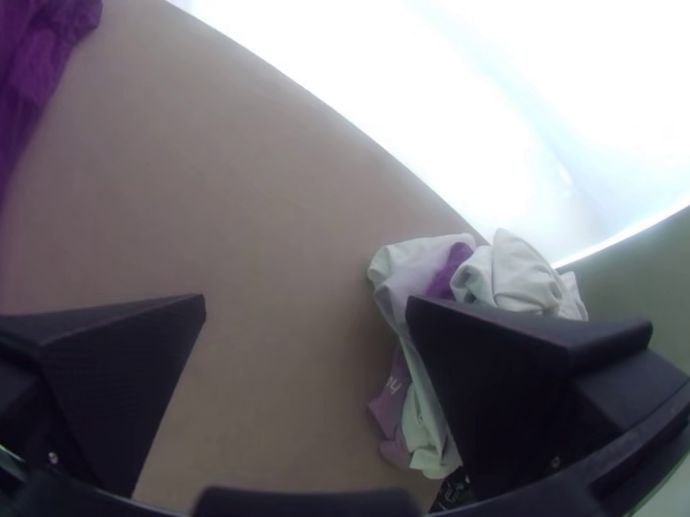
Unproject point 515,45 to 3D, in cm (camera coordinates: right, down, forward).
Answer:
(32.2, -36.6, 44.2)

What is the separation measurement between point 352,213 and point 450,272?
0.149 metres

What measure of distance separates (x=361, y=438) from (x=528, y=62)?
0.649 m

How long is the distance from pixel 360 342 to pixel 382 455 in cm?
14.8

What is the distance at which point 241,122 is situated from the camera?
0.380 metres

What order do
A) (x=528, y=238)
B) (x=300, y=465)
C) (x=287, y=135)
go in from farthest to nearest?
(x=528, y=238), (x=287, y=135), (x=300, y=465)

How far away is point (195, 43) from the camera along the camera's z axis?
377 mm

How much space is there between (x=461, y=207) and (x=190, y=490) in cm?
78.7

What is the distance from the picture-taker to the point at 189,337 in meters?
0.093

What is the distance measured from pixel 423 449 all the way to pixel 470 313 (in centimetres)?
33.2

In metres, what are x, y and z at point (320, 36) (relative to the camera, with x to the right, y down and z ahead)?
(-0.041, -0.464, 0.578)

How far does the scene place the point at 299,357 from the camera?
1.099ft

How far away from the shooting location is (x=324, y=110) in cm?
46.0

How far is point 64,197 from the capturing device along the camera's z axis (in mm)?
243

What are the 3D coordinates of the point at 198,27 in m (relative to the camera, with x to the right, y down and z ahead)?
(-0.225, -0.364, 0.388)

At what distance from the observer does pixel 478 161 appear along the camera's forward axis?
66.9 centimetres

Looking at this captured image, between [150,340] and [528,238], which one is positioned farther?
[528,238]

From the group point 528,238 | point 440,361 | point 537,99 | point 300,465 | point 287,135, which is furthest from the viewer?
point 528,238

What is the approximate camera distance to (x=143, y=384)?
66mm

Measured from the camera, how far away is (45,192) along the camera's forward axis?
230mm

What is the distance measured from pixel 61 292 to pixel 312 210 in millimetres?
300

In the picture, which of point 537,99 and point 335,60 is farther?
point 335,60

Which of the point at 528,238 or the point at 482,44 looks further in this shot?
the point at 528,238
